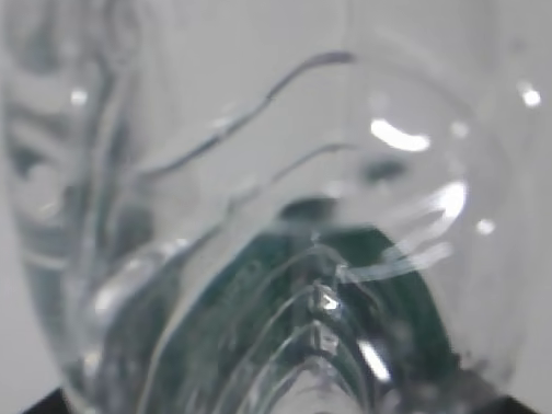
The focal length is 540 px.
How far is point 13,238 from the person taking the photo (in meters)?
0.355

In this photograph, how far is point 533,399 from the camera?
36.7 centimetres

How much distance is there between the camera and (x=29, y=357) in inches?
15.89

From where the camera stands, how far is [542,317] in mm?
373

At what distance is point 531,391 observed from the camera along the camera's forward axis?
370mm
